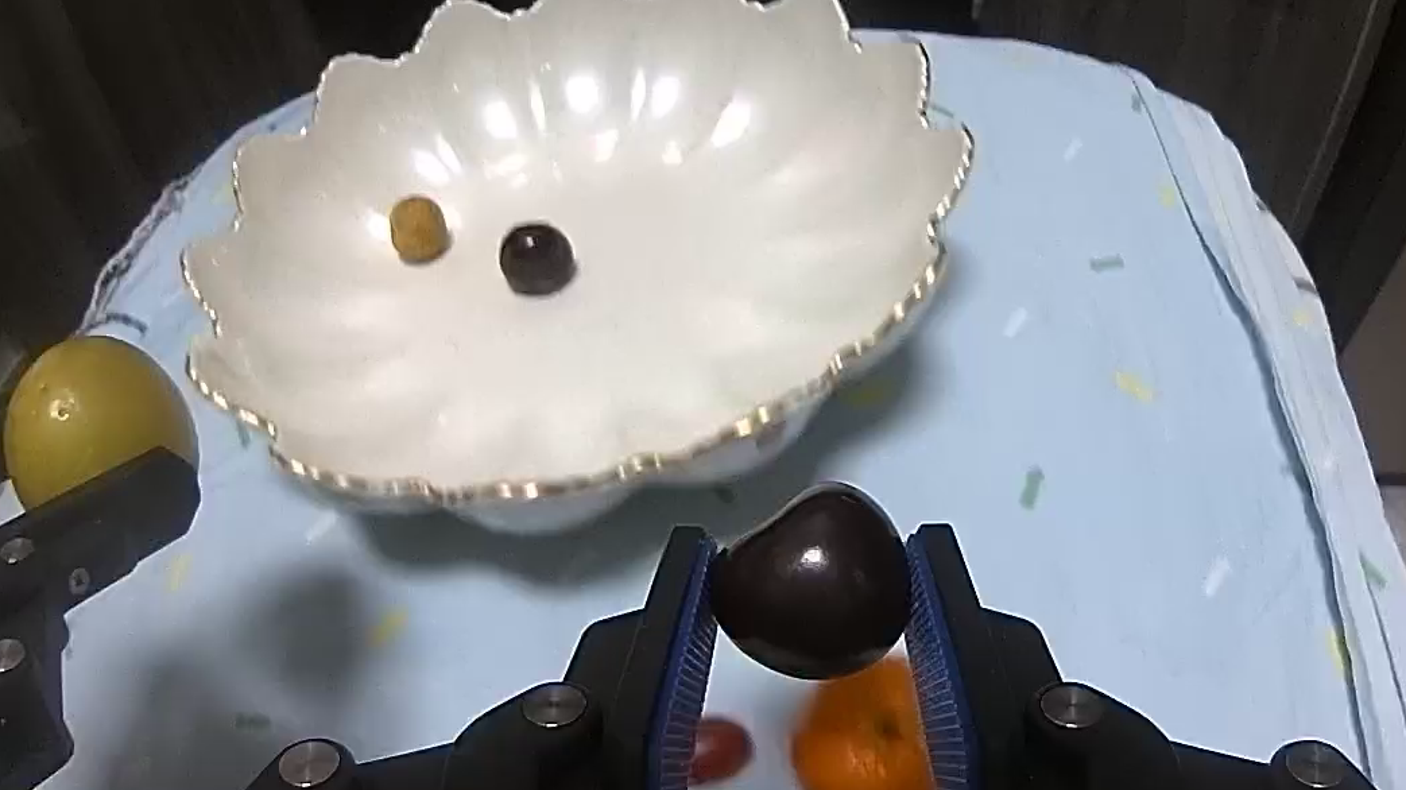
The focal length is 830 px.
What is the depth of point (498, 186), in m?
0.352
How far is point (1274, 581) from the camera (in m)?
0.218
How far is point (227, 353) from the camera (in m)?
0.225
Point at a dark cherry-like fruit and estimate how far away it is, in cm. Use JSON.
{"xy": [814, 591], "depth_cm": 10.8}
